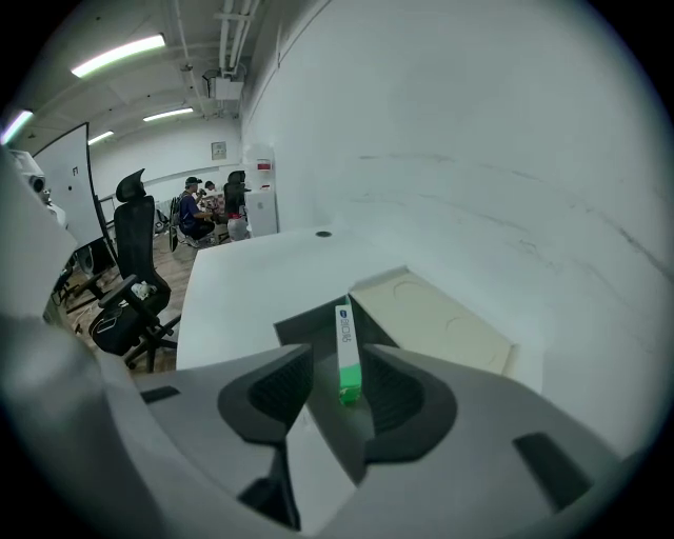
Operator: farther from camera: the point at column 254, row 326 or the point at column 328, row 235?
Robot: point at column 328, row 235
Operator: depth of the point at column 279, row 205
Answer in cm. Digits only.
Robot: 141.2
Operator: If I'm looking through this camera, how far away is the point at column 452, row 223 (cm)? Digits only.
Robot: 32.5
